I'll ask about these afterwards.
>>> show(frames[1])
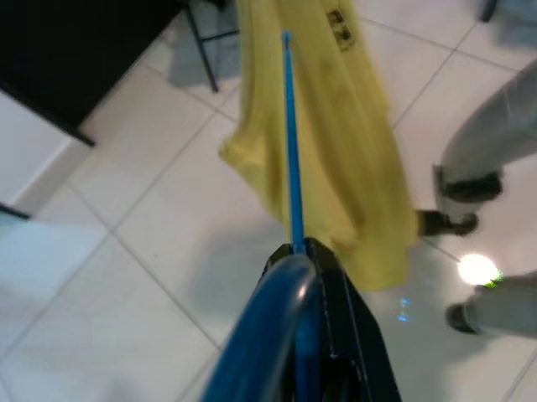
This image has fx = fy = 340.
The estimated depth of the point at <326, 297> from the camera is 8 centimetres.
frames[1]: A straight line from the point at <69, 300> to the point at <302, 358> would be 117 centimetres long.
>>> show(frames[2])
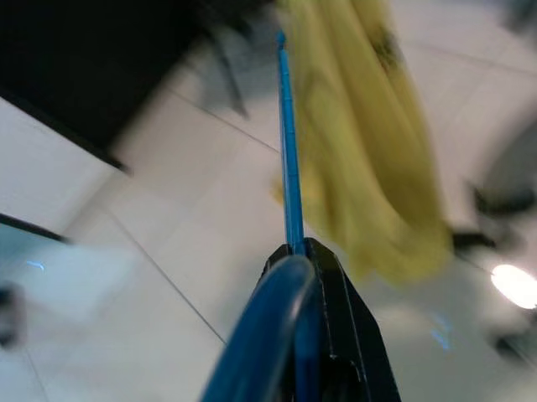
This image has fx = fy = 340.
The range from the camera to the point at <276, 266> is 8 centimetres.
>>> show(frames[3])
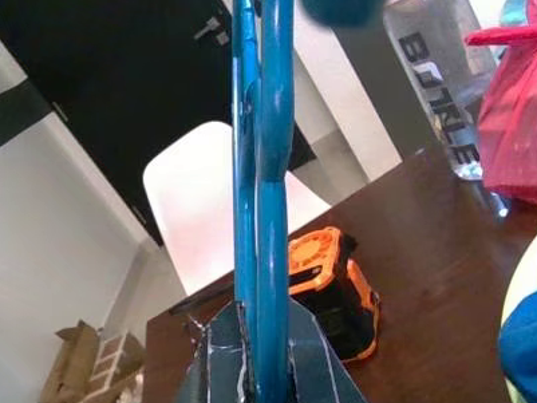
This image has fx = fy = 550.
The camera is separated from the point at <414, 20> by 49 centimetres.
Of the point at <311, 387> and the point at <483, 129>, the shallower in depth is the point at <311, 387>.
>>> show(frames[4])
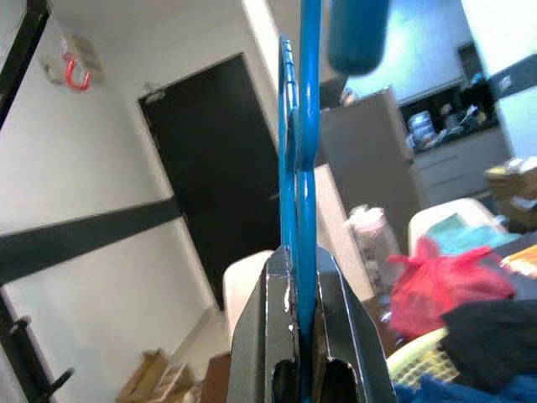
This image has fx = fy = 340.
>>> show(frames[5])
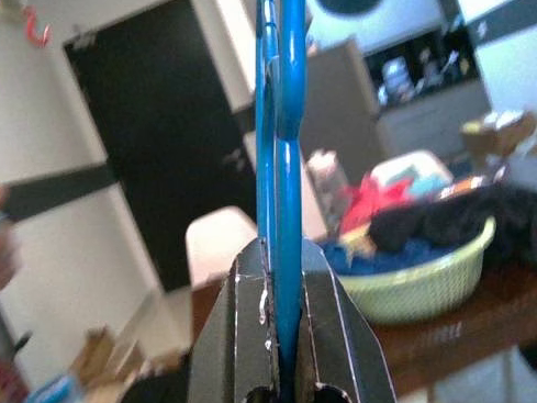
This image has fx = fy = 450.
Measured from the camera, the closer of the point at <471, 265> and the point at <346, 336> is the point at <346, 336>.
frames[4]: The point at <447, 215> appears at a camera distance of 121 centimetres.
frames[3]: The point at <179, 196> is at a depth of 119 centimetres.
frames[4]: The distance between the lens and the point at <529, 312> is 36 centimetres.
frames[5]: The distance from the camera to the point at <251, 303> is 8 centimetres.
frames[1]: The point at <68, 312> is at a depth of 101 centimetres.
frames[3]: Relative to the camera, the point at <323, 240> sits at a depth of 45 centimetres.
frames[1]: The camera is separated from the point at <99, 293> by 100 centimetres.
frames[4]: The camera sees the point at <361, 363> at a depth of 6 centimetres.
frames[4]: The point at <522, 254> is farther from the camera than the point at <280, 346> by 67 centimetres.
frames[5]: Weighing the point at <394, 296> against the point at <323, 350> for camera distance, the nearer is the point at <323, 350>.
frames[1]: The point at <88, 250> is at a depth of 107 centimetres.
